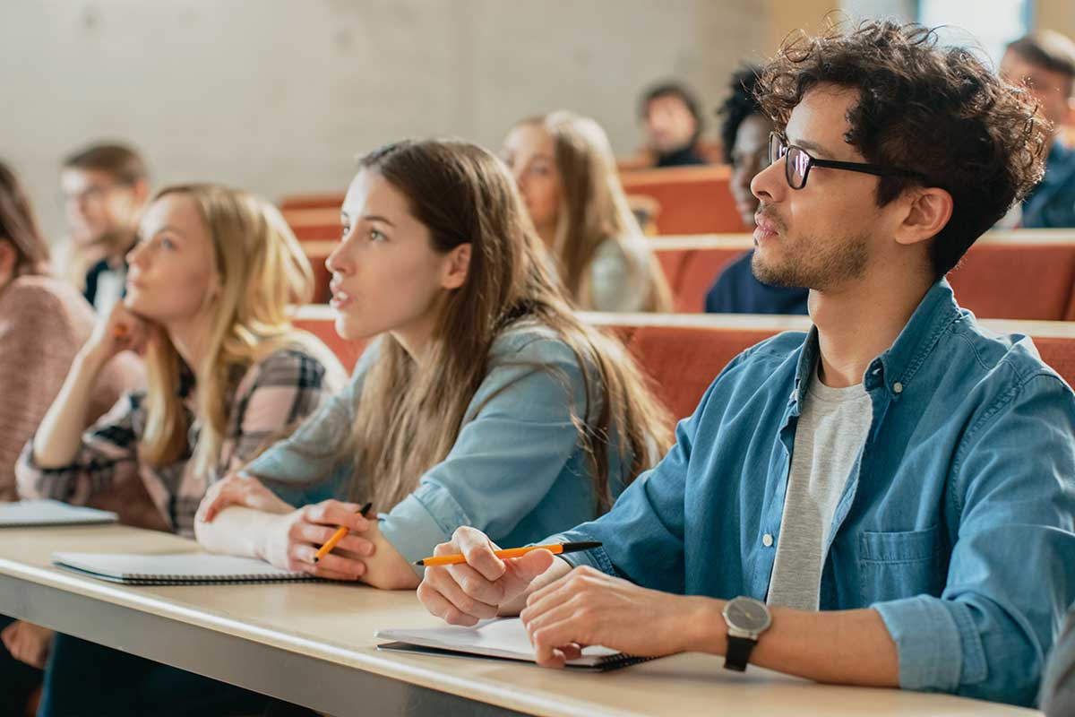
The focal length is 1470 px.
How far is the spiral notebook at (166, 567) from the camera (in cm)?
171.3
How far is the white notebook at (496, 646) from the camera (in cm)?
128.1
